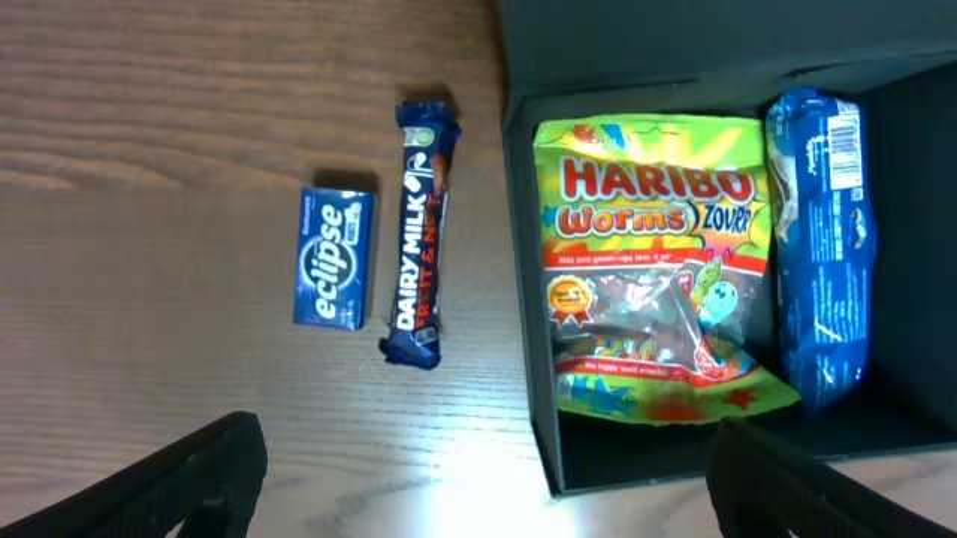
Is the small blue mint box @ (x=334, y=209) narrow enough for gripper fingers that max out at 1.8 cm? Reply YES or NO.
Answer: NO
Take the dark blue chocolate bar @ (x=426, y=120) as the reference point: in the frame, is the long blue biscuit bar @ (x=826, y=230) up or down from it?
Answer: Down
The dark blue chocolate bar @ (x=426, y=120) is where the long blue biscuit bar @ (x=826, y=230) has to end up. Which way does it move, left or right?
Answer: Left
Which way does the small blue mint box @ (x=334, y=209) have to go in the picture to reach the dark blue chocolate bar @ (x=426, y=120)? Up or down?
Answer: Up
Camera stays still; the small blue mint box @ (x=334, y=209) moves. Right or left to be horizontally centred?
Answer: Right
